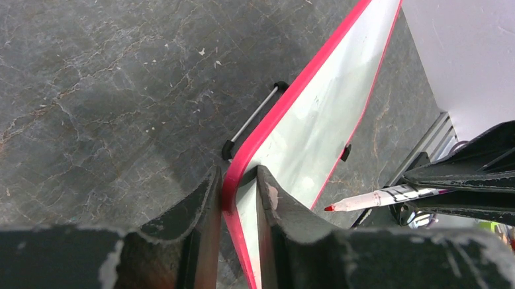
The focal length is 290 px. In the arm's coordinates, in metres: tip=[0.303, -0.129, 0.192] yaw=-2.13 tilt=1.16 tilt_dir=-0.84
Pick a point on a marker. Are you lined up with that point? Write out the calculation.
Marker: at (402, 193)
Going straight down, the gripper lands at: (146, 183)
Gap right in the image ≈ 0.102 m
Gap up in the image ≈ -0.012 m
Image right, in the arm's axes = (cos(yaw), sin(yaw)) = (cos(-2.13), sin(-2.13)) = (-0.531, -0.848)
Image up, in the arm's axes = (-sin(yaw), cos(yaw)) = (0.848, -0.531)
Move = gap right × image right + gap up × image up = 0.102 × (-0.531, -0.848) + (-0.012) × (0.848, -0.531) = (-0.064, -0.080) m
New position = tip + move = (0.303, -0.129) + (-0.064, -0.080) = (0.239, -0.209) m
Length of the move = √((-0.064)² + (-0.080)²) = 0.102 m
Lined up (within 0.02 m)? 0.102 ≥ 0.02, so no
